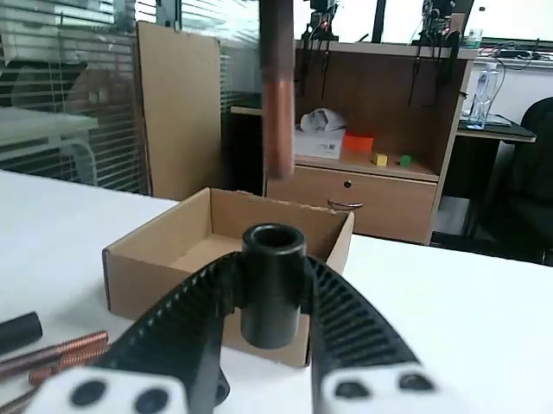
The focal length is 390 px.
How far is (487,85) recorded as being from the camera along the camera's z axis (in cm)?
148.2

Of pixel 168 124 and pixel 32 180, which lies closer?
pixel 32 180

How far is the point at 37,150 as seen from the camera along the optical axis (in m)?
0.977

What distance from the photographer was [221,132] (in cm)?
173.4

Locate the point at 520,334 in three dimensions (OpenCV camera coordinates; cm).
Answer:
(18.4, 9.9, 30.5)

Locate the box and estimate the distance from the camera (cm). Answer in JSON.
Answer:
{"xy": [148, 270], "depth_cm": 26.0}

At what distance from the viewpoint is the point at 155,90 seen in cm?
121.6

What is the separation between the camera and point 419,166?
4.114ft

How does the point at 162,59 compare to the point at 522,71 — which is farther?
the point at 522,71

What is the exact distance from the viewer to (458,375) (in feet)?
0.849

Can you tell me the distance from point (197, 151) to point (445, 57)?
922 mm

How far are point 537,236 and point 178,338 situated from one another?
1.781 meters

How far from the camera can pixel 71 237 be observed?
1.309 feet

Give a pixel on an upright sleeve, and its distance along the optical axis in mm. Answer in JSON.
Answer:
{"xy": [272, 297], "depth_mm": 122}

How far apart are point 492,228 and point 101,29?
1863 millimetres

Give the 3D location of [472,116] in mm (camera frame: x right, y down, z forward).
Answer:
(740, -357, 1543)

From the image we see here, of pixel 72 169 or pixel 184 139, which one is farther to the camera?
pixel 184 139

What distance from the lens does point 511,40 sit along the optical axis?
6.587ft

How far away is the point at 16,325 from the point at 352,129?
1.346 metres

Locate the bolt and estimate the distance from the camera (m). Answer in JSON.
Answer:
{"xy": [278, 86], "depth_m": 0.111}
